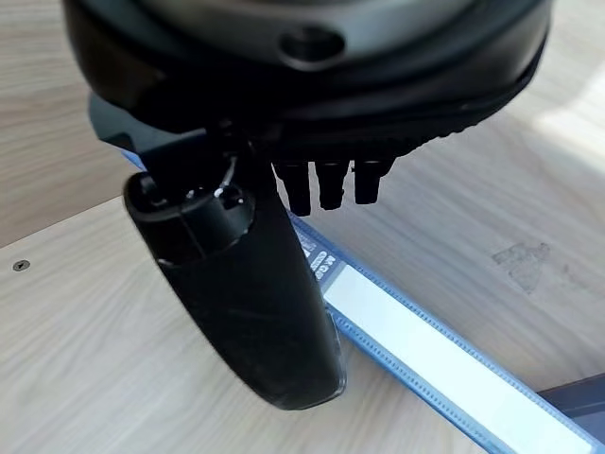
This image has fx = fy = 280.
Depth reading at the spot at <390, 250>? In centimeters, please. Answer in JSON.
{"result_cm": 27.6}
Is it more than 40 cm from the camera to the spot at <18, 353>? Answer in JSON.
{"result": false}
Need depth of the spot at <103, 348> from the camera. In centimeters, please. Answer in JSON.
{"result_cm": 24.4}
How far is the spot at <531, 15> from where the picture was taken? In centimeters, please. Answer in JSON.
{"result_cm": 4.0}
The spot at <267, 199> is how far from the camera? In centimeters, please. Answer in JSON.
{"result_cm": 6.0}
